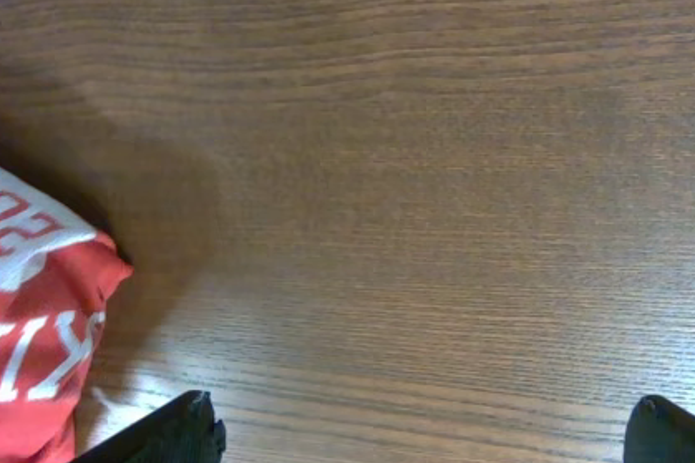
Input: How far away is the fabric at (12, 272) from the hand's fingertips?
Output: 0.225 metres, roughly.
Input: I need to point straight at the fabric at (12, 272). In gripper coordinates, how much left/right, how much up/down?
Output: Go 0.179 metres to the left and 0.044 metres down.
